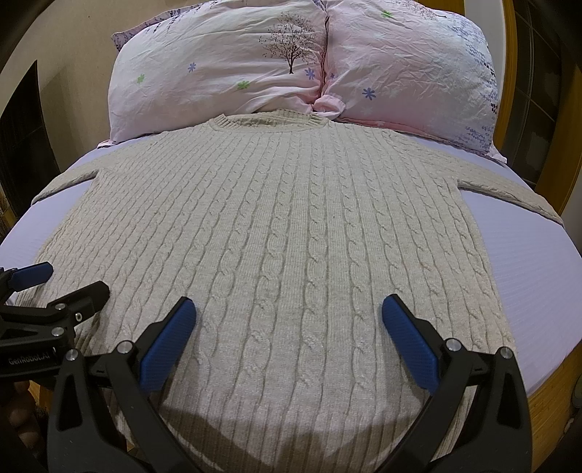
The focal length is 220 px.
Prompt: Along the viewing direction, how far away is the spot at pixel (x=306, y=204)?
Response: 7.1 in

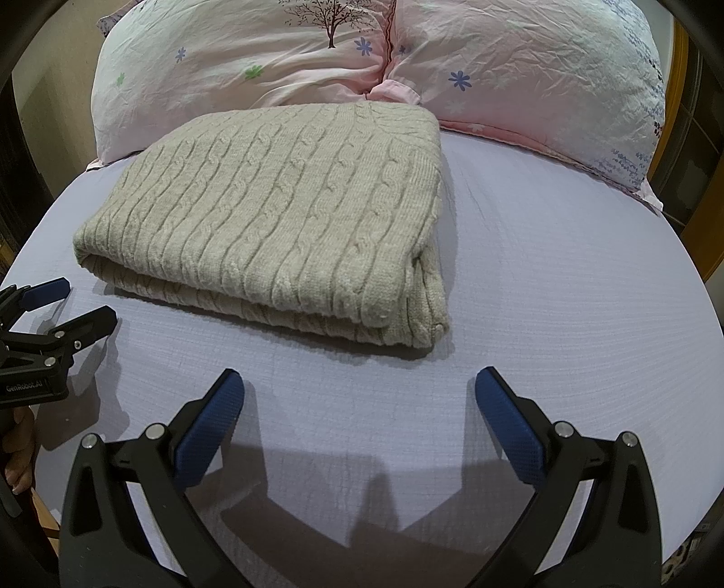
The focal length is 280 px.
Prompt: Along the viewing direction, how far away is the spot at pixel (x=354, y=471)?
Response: 3.6 in

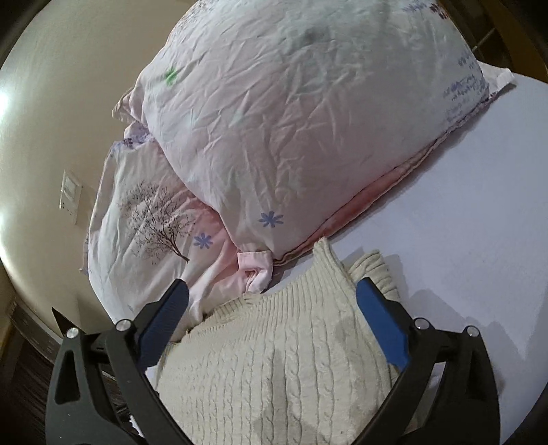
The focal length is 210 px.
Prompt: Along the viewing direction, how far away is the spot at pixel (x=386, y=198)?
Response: 8.1 in

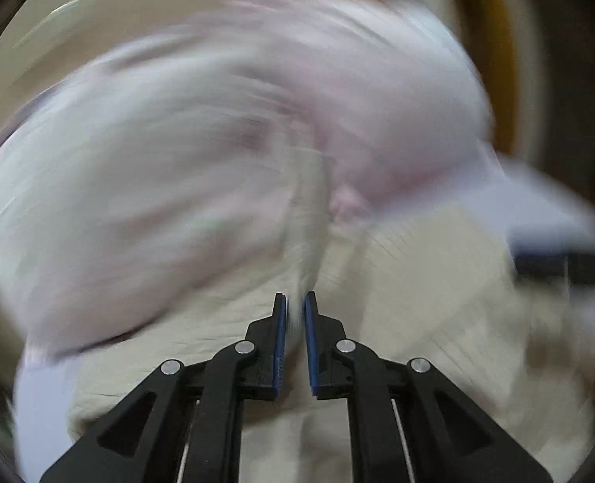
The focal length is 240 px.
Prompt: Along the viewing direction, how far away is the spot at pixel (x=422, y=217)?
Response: 12.6 in

